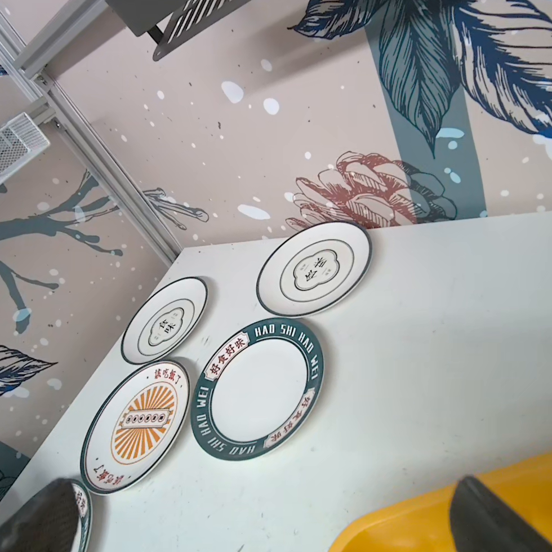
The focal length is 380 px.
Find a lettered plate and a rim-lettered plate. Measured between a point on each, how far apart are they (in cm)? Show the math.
Lettered plate: pixel (313, 268), depth ≈ 56.2 cm
Rim-lettered plate: pixel (261, 381), depth ≈ 47.0 cm
Gap across the image ≈ 15.4 cm
Depth gap = 56.2 - 47.0 = 9.2 cm
Total distance = √(gap across the image² + depth gap²) = √(15.4² + 9.2²) = 17.9 cm
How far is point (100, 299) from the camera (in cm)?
77.0
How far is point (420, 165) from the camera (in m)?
0.490
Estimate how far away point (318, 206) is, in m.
0.612
